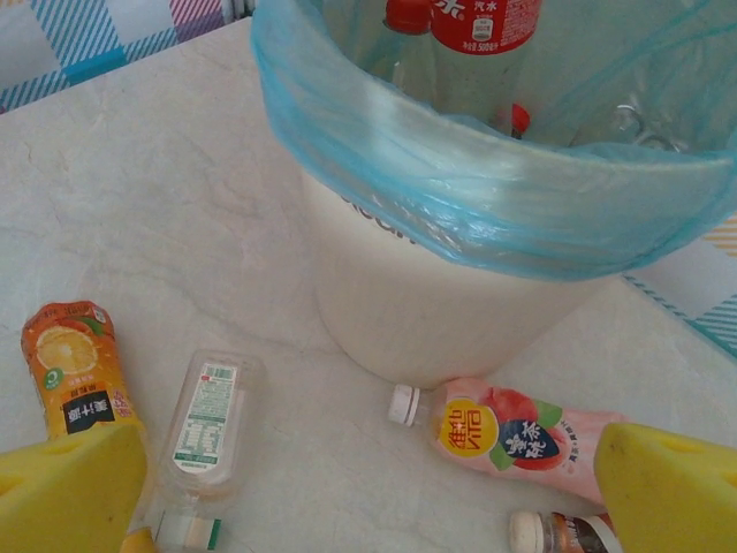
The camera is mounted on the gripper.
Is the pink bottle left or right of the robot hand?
Right, that's it.
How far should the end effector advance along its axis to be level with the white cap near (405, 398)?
Roughly 21.1 centimeters.
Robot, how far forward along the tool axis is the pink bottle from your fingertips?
Roughly 18.1 centimeters.
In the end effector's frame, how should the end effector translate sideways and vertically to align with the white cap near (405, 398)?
Move the gripper 3.1 centimeters right and 17.0 centimeters down.
